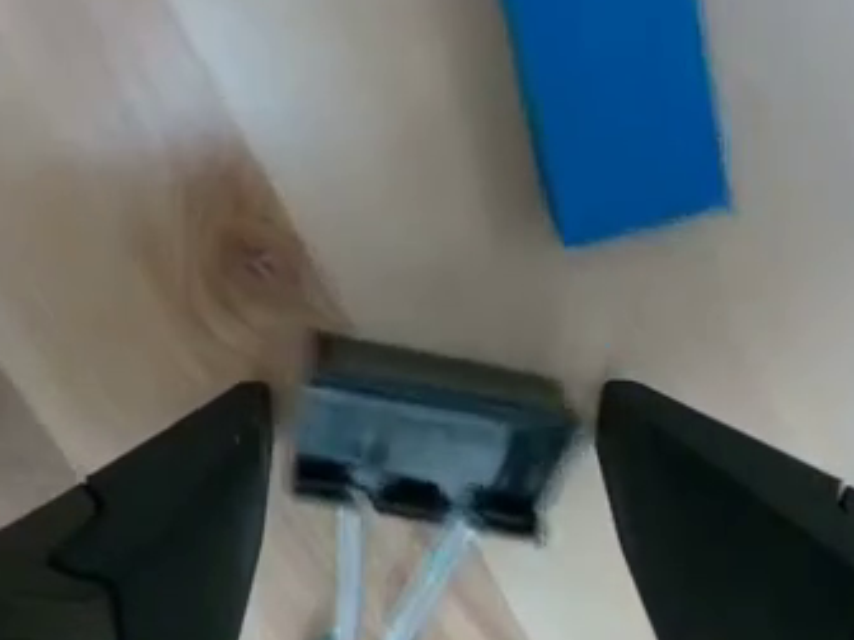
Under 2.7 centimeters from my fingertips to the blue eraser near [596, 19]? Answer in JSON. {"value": false}
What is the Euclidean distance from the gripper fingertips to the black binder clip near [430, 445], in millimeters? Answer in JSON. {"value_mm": 5}
